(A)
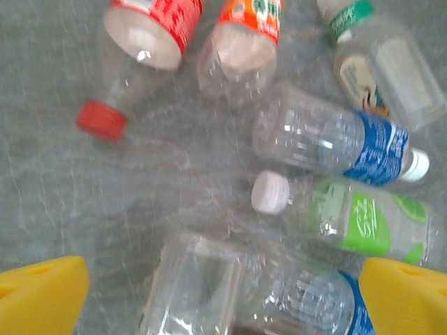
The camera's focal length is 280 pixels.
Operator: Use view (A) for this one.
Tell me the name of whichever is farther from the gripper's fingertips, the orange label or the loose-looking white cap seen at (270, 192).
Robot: The orange label.
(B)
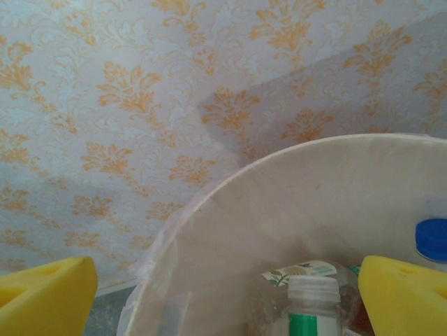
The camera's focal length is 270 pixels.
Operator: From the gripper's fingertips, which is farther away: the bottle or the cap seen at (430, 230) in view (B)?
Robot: The cap.
